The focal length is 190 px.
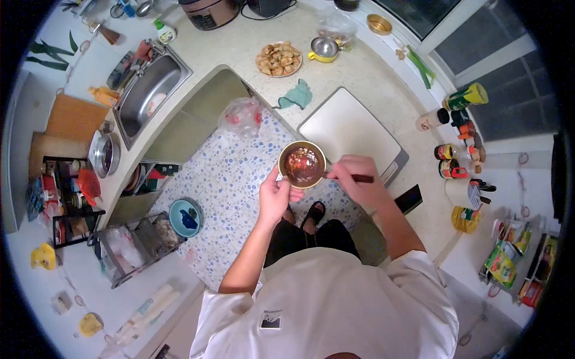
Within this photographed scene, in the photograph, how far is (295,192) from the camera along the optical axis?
1.509 ft

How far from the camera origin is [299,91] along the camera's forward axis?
0.67 metres

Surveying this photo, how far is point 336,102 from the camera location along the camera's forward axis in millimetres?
687

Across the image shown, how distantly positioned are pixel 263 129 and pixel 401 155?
1116 mm

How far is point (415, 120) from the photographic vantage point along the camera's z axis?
653 mm

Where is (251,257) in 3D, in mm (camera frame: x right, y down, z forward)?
(-72, 191, 397)

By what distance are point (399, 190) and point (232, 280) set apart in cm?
71.1

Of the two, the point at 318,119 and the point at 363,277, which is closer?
the point at 363,277

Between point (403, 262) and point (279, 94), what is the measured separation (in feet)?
2.32

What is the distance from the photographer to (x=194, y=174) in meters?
1.54

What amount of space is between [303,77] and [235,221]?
1223mm

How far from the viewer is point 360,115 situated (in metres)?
0.68

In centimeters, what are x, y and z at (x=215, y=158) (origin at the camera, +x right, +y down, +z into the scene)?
(-56.6, -14.7, 149.7)

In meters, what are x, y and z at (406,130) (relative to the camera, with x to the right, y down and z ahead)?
(0.554, -0.200, 0.674)

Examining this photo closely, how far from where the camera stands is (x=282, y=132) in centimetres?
146.6

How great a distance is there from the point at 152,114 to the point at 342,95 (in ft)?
2.97

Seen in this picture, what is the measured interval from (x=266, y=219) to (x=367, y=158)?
25.1 cm

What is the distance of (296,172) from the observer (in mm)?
488

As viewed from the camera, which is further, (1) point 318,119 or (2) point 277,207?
(1) point 318,119

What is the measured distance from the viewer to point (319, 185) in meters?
1.50
